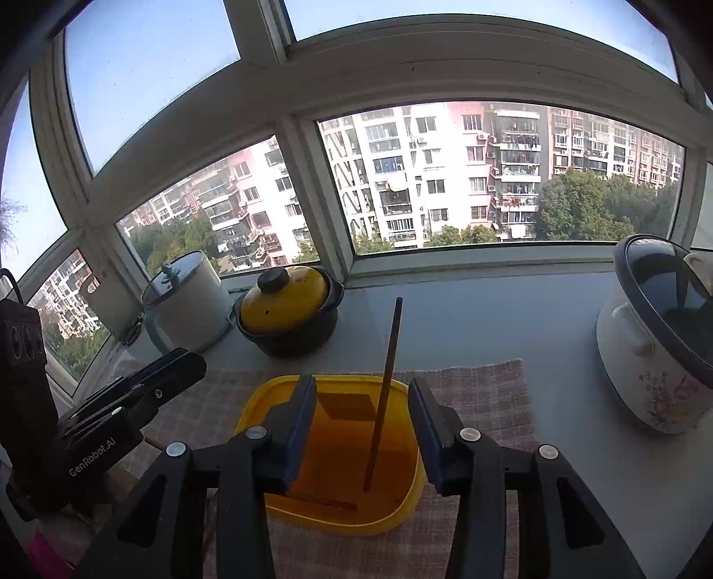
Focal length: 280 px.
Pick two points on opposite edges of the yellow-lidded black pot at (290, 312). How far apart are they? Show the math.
Physical span ~ 14.3 cm
Edges: (257, 279), (326, 340)
Apparent span = sqrt((326 - 257)**2 + (340 - 279)**2) = 92 px
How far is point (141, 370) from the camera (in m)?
0.148
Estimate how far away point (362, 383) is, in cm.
21.0
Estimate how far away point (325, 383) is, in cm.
21.9
